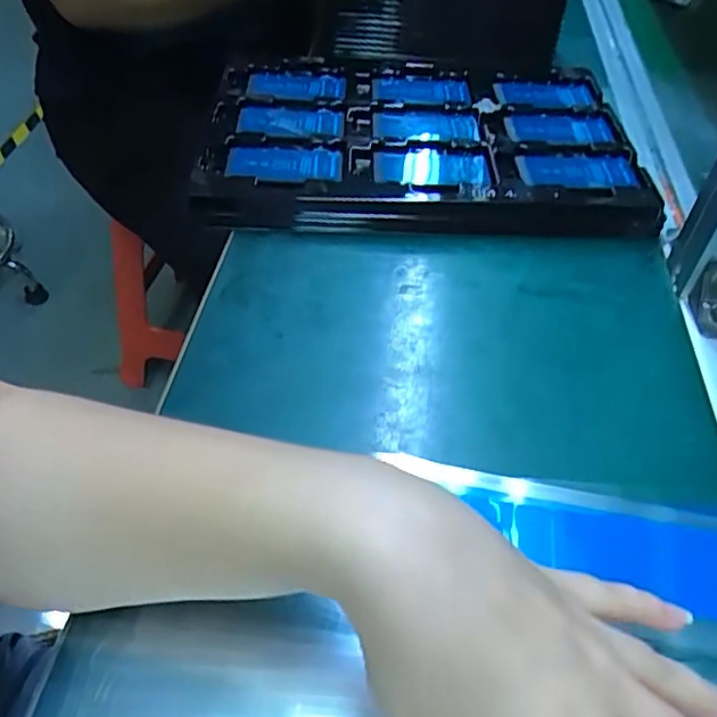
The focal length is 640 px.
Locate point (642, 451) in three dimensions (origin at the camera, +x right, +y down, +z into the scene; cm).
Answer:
(14.7, 4.8, 33.2)

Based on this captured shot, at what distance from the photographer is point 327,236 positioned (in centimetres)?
44.7

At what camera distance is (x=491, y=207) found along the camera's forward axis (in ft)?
1.434

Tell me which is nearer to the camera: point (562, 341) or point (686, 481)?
point (686, 481)

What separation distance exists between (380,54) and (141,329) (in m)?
0.692

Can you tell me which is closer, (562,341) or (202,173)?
(562,341)

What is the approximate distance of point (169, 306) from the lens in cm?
152.6

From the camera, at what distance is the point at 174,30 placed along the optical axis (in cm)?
63.8

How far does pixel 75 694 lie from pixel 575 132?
498mm

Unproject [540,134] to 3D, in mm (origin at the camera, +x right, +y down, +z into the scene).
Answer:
(146, -179, 515)

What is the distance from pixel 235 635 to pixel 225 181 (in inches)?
12.30

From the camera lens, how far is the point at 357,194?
43.3 cm

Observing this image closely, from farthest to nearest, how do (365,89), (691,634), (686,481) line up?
(365,89) > (686,481) > (691,634)

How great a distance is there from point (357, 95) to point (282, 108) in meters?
0.080

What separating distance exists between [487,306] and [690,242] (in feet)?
0.449

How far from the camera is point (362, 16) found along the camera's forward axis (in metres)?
0.615

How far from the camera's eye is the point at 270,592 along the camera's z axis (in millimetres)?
228

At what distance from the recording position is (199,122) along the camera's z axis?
2.291 ft

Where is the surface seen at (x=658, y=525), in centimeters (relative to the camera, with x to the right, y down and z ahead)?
(14.3, 7.9, 30.6)

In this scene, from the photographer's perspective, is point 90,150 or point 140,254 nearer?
point 90,150

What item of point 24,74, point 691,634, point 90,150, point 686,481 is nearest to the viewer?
point 691,634

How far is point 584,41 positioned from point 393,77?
21.4 centimetres

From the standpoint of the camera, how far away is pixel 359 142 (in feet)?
1.560
